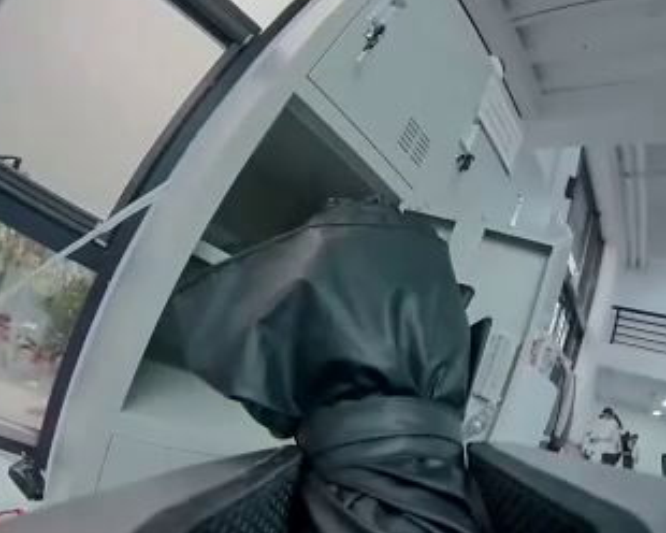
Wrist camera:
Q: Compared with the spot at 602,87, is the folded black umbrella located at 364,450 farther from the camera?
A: No
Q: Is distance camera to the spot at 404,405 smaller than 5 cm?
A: No
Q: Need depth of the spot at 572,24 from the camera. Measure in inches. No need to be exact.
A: I'd estimate 44 in.
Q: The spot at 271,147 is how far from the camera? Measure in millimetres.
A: I'd say 606 mm.
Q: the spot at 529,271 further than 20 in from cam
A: No
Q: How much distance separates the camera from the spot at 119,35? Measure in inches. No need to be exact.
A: Estimated at 33 in.
